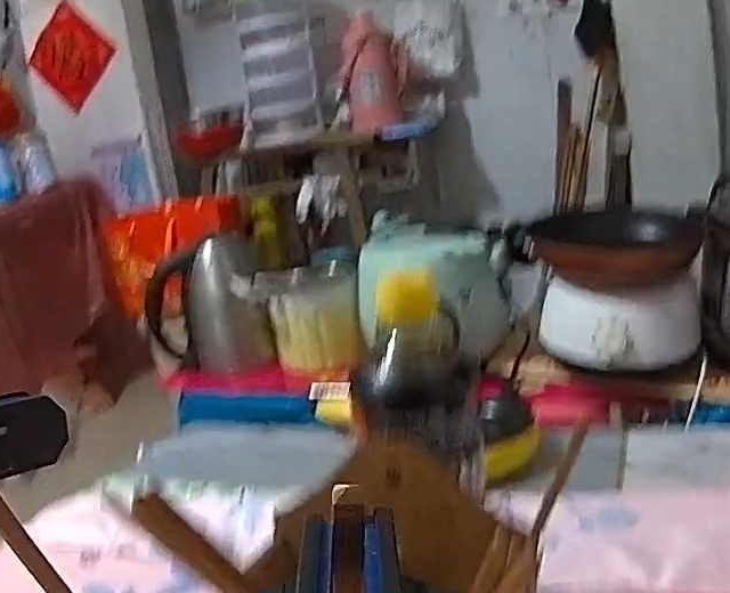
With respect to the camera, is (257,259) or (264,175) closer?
(257,259)

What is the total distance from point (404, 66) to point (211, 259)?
1.302 m

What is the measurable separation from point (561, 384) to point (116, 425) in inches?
63.80

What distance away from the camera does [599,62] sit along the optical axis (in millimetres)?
2146

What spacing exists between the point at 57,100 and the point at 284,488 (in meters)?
2.238

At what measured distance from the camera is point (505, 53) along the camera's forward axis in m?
2.291

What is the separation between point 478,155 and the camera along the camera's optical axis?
2440mm

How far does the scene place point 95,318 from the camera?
84.85 inches

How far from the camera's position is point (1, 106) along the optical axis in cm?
269.1

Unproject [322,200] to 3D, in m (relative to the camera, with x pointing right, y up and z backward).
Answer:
(-0.130, 0.295, -2.134)

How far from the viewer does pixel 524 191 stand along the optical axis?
243.7 cm

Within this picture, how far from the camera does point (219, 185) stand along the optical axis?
252.3 centimetres

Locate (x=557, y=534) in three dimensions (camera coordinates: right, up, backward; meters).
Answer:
(0.161, -0.196, -0.546)

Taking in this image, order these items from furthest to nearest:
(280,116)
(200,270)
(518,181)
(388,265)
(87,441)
(518,181)
(280,116)
(87,441)
(200,270)
(388,265)

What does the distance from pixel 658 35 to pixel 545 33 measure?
16.06 inches

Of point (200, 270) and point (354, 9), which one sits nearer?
point (200, 270)

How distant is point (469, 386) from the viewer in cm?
37.9

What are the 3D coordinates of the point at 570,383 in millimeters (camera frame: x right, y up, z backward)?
(278, -114, -914)

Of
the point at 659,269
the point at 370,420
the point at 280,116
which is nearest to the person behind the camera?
the point at 370,420

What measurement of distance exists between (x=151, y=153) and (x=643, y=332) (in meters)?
2.018

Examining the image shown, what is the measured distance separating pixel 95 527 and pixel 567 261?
629 mm

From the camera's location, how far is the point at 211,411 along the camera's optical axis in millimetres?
1080

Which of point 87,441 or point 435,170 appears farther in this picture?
point 435,170
